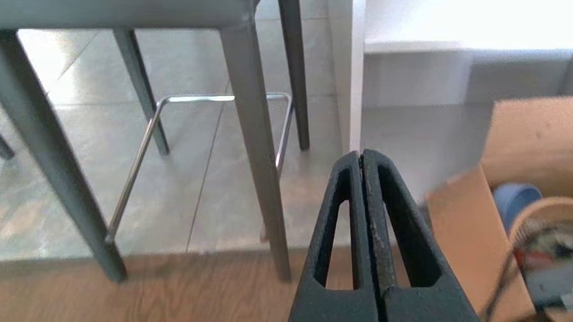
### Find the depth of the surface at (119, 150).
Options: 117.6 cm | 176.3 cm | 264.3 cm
117.6 cm

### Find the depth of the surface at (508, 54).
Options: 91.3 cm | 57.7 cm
91.3 cm

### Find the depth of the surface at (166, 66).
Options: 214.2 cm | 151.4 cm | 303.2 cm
151.4 cm

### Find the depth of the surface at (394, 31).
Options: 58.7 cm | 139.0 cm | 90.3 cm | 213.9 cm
58.7 cm

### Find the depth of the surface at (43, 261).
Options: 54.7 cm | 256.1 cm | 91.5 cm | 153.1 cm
91.5 cm

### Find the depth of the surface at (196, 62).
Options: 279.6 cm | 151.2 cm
151.2 cm

